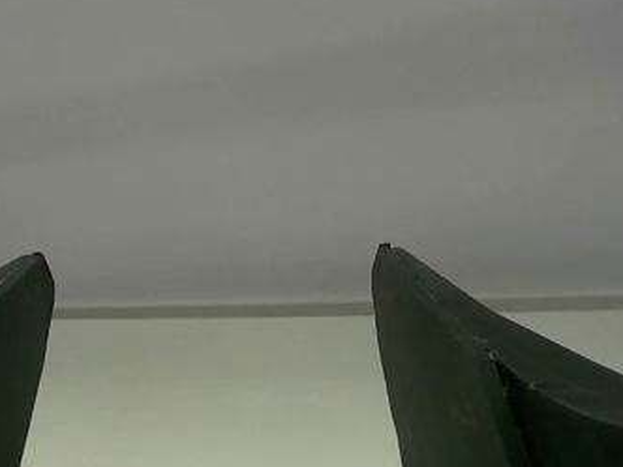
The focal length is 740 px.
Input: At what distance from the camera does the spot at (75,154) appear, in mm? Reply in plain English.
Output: The spot at (75,154) lies at roughly 813 mm from the camera.
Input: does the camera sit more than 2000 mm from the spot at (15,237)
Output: No.
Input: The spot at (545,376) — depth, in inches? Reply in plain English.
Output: Measured from the camera, the spot at (545,376) is 3.4 in away.
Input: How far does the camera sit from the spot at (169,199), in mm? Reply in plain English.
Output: In this image, the depth of the spot at (169,199) is roughly 821 mm.
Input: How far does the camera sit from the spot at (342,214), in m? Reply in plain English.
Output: From the viewpoint of this photo, the spot at (342,214) is 0.780 m away.
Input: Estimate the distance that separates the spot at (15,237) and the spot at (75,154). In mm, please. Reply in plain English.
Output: The spot at (75,154) lies at a distance from the spot at (15,237) of about 180 mm.
